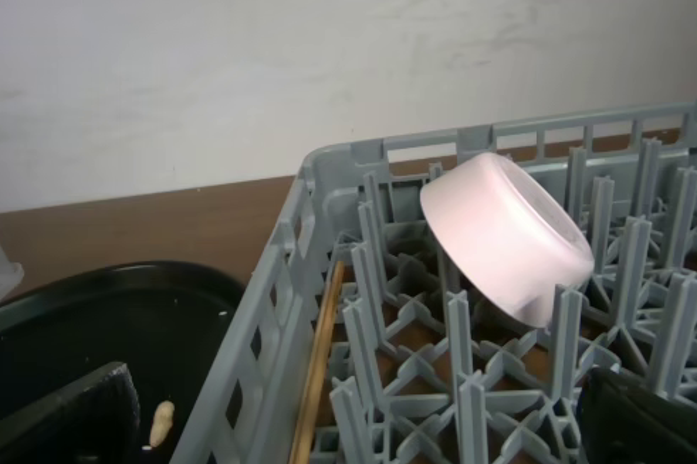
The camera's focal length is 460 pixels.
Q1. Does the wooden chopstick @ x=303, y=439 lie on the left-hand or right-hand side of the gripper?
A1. left

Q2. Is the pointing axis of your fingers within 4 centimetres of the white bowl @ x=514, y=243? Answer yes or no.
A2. No

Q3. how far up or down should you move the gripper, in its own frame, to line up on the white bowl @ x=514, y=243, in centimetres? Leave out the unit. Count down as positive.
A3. 4.6

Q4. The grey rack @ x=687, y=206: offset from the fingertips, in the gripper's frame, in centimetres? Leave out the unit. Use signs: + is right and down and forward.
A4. [23.1, 5.1, 22.0]

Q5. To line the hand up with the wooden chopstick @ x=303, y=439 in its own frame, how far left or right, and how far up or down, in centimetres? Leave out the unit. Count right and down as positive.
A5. [-2.6, 14.0]

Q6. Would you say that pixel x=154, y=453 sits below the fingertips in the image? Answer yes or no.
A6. Yes

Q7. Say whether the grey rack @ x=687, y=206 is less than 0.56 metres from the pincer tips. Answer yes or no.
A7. Yes

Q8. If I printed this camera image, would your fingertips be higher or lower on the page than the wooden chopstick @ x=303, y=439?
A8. Higher

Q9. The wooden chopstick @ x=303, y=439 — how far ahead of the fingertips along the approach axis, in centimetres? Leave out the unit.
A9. 10.5

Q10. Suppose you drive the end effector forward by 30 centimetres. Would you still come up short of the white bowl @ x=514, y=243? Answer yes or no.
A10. No

